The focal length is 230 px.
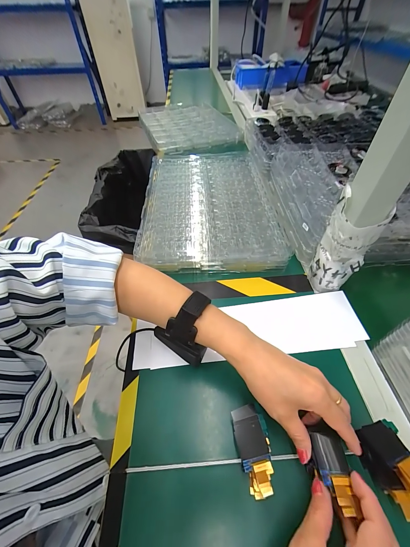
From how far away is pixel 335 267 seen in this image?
33.9 centimetres

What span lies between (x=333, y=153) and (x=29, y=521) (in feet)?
2.479

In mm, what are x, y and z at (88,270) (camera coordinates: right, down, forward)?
(-120, -4, 237)

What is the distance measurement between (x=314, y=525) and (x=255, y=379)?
114 mm

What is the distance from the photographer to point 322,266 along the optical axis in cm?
35.2

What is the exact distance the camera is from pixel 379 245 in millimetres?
386

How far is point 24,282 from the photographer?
0.197 m

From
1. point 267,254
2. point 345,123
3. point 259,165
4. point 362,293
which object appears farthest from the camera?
point 345,123

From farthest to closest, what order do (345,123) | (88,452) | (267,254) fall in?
(345,123), (267,254), (88,452)

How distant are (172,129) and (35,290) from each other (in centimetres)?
83.9

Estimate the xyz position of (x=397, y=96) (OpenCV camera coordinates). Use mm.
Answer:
(181, -166, 218)

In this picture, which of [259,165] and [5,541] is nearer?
[5,541]

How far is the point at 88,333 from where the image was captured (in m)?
1.145

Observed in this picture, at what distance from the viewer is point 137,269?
0.888 ft

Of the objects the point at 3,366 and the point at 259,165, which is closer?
the point at 3,366

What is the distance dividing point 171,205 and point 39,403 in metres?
0.393

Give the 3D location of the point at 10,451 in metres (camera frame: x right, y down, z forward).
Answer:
(-0.155, 0.142, 0.184)

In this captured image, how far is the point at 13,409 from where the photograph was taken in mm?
215

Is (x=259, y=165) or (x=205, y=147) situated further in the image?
(x=205, y=147)

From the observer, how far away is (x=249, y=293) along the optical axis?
1.279 feet

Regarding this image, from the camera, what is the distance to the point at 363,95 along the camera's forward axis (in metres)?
1.019

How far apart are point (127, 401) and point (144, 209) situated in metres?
0.337

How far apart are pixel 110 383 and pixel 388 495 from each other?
102.5 centimetres
